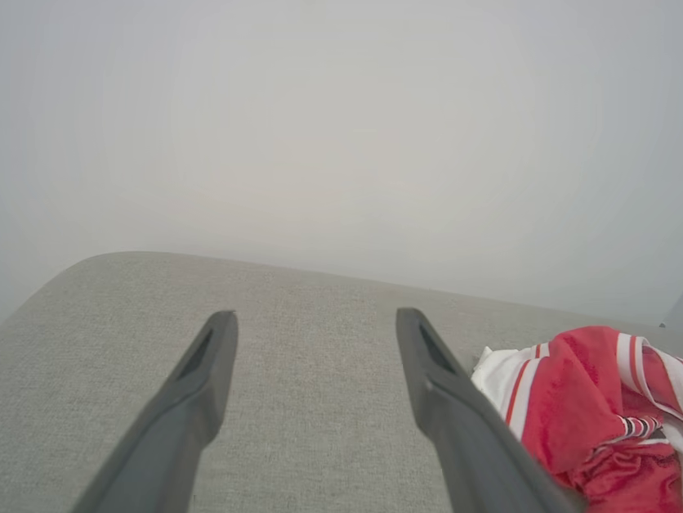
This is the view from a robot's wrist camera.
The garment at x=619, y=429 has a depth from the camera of 0.26m.
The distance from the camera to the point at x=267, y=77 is 0.54m.
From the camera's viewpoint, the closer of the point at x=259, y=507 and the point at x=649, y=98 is the point at x=259, y=507.
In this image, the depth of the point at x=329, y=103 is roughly 0.56m.
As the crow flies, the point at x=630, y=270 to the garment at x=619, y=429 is 0.58m.
